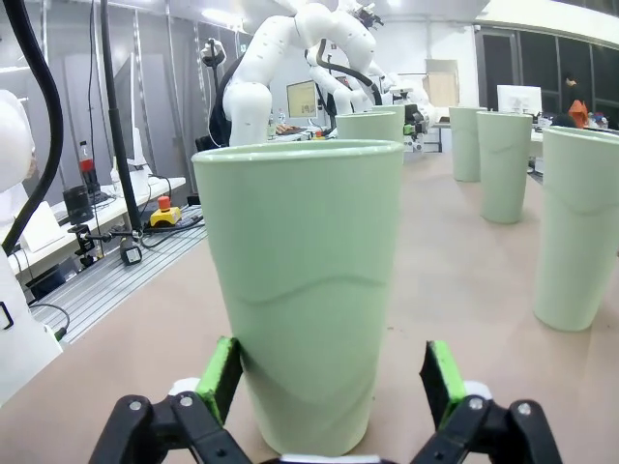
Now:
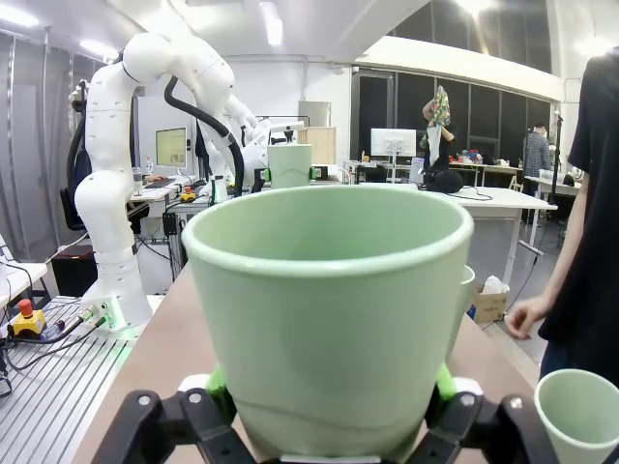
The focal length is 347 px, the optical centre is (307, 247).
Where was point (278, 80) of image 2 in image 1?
[402, 40]
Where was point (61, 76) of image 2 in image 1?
[187, 43]
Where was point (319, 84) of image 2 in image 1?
[443, 42]
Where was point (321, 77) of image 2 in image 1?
[445, 36]
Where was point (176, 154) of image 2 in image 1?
[307, 105]
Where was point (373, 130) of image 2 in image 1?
[499, 87]
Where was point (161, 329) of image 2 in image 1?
hidden
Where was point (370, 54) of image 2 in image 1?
[489, 12]
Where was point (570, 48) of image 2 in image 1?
out of view
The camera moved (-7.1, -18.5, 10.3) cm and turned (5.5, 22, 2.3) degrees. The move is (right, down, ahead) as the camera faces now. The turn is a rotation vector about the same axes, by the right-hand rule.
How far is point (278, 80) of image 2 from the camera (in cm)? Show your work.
Same point in image 1: (402, 40)
Lens distortion: too large to triangulate
Estimated depth ≈ 534.6 cm
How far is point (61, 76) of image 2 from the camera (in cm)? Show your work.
Same point in image 1: (187, 43)
Lens distortion: too large to triangulate
Estimated depth ≈ 300.3 cm
